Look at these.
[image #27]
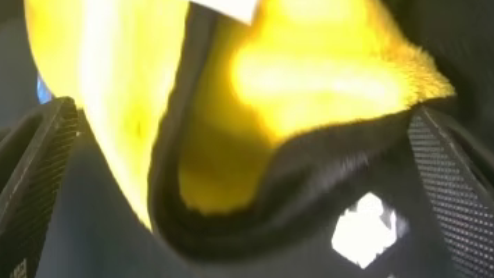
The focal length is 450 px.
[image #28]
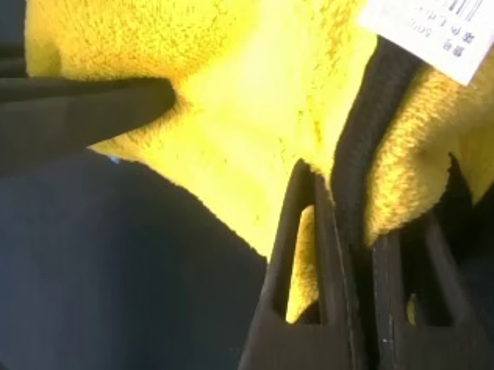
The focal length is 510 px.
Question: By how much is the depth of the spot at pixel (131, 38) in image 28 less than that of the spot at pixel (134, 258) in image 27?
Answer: 11.9 centimetres.

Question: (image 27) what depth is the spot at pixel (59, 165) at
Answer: 10.9 centimetres.

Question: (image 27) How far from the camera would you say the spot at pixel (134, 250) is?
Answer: 25.3 centimetres.

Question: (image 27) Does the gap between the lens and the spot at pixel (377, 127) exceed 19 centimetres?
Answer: No.

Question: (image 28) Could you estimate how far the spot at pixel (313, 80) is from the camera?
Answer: 9.6 centimetres.

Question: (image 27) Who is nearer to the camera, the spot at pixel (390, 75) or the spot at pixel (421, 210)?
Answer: The spot at pixel (390, 75).

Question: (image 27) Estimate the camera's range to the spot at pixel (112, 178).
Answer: 24.7 centimetres.

